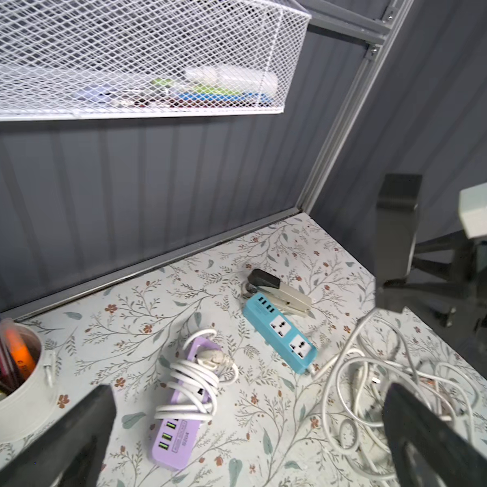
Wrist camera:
> Give the along-axis distance from the fingertip plane to the purple power strip. (Unit: inches) Digits only.
5.6
> what's the side-to-side gap from the fingers to the pencil cup
(Unit: inches)
left: 10.6
> How far across, left or right, is the purple power strip from the jaws? (Unit: inches)
left: 3.6
> For alignment with the purple power strip, how much vertical motion in the tool frame does the gripper need? (Unit: inches)
down: 10.9
